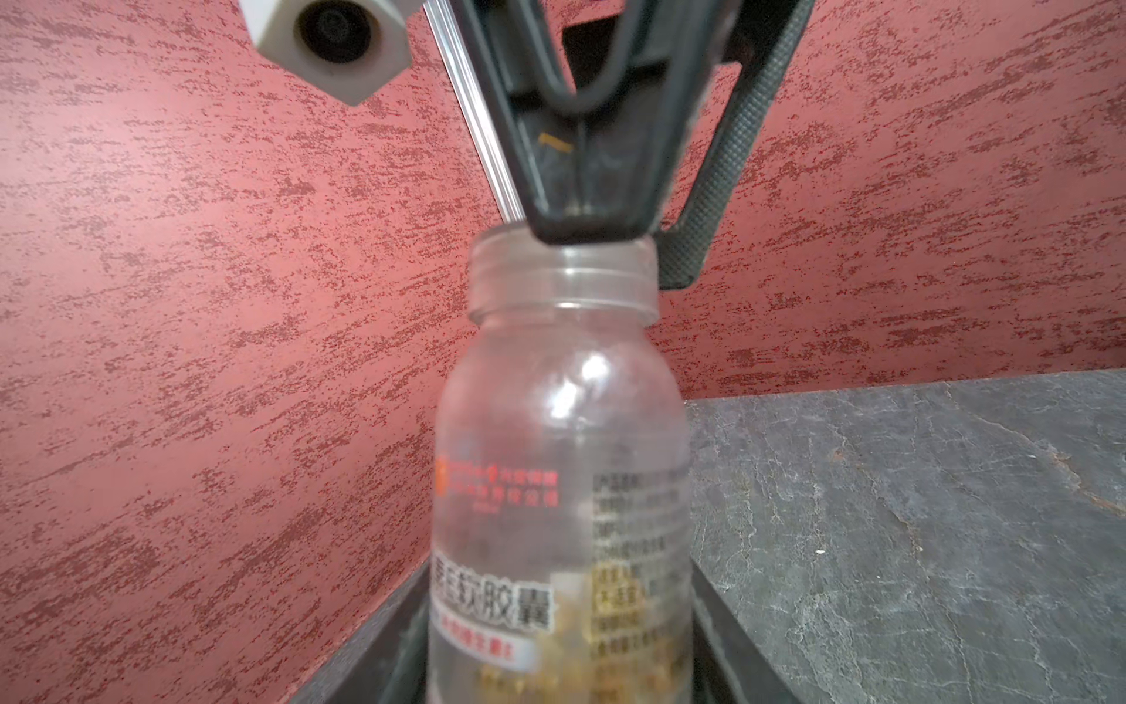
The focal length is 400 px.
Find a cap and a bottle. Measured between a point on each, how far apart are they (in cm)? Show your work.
Cap: at (522, 272), depth ~ 6.9 cm
Bottle: at (560, 563), depth ~ 5.7 cm
Difference across the image ~ 4.2 cm
Depth difference = 6.9 - 5.7 = 1.2 cm
Total distance = sqrt(difference across the image**2 + depth difference**2) = sqrt(4.2**2 + 1.2**2) = 4.4 cm
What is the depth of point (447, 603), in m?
0.06
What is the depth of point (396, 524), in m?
0.52
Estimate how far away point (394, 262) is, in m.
0.57
